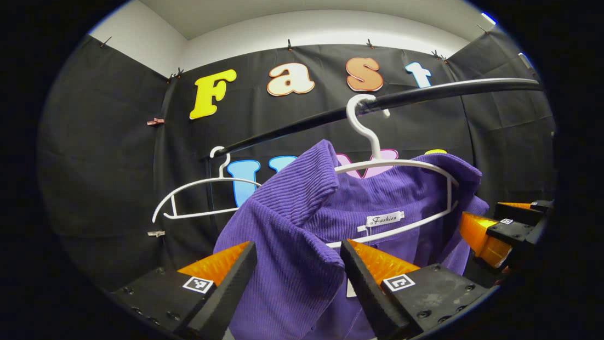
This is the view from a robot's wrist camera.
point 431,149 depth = 67.9 centimetres.
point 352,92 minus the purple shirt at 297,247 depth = 61.1 centimetres.
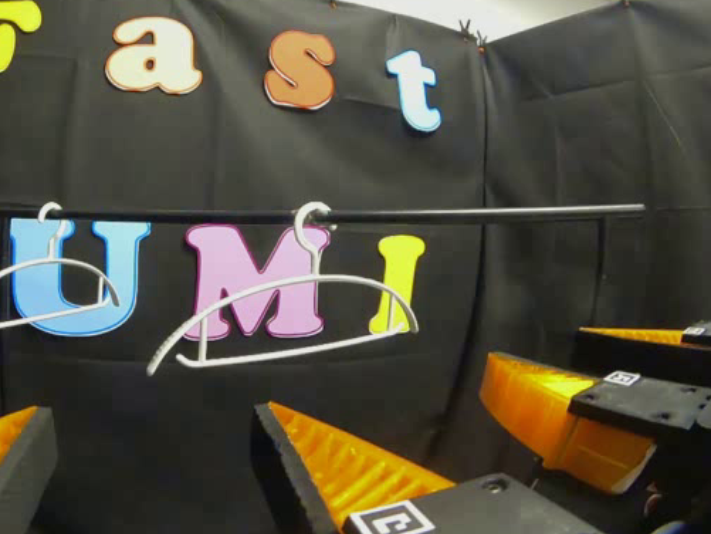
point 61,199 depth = 80.2 centimetres.
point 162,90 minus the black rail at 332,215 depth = 38.4 centimetres.
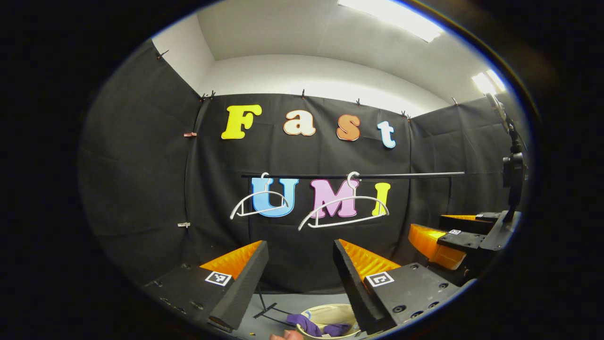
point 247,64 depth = 139.9 centimetres.
